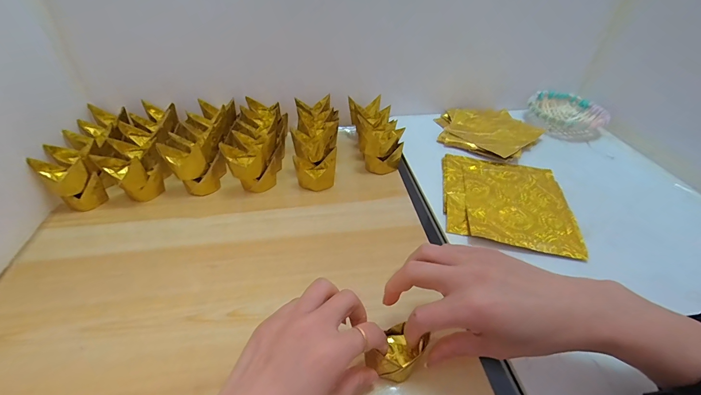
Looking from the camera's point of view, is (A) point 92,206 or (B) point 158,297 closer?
(B) point 158,297

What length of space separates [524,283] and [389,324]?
12.8 cm

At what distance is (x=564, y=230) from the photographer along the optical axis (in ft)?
1.226

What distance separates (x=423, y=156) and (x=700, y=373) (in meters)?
0.364

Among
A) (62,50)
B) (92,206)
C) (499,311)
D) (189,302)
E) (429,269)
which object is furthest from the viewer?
(62,50)

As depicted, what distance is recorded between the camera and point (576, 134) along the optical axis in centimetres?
56.1

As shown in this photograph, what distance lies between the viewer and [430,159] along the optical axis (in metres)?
0.498

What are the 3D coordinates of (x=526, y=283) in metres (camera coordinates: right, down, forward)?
(0.121, 0.059, 0.225)

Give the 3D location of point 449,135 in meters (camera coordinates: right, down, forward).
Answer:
(0.160, -0.100, 0.529)

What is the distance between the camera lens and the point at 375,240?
38.1 centimetres

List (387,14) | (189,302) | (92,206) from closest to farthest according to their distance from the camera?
1. (189,302)
2. (92,206)
3. (387,14)

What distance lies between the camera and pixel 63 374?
267mm

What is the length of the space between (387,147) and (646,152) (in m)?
0.420

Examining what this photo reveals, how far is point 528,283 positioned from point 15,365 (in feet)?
1.345

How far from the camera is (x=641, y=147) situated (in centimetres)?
52.2

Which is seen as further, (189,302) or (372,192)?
(372,192)

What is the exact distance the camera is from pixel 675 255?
356mm

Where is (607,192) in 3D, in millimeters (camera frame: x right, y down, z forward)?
(333, -6, 425)

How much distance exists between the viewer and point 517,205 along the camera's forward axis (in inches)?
16.03

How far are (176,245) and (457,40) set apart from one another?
0.579 metres

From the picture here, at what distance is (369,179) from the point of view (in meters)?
0.472

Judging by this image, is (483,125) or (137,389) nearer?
(137,389)

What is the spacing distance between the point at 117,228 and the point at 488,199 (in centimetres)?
45.6
